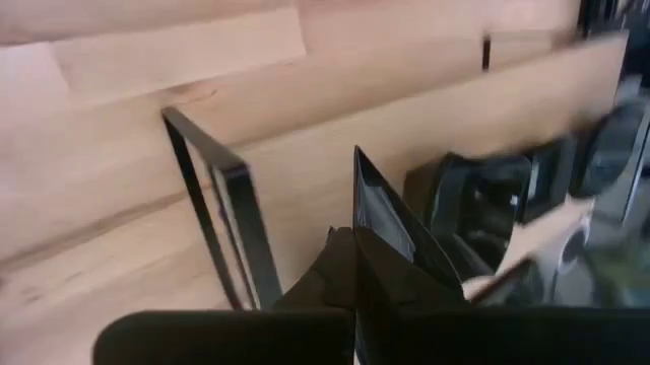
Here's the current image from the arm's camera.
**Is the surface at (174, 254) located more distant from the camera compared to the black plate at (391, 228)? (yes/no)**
Yes.

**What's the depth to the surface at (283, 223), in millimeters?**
The surface at (283, 223) sits about 174 millimeters away.

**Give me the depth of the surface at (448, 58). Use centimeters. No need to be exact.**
40 centimeters from the camera.

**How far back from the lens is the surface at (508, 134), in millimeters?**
Its depth is about 257 millimeters.

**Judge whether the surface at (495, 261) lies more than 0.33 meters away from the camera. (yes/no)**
No.

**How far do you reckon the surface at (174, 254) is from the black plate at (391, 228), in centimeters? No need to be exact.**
Estimated: 25 centimeters.

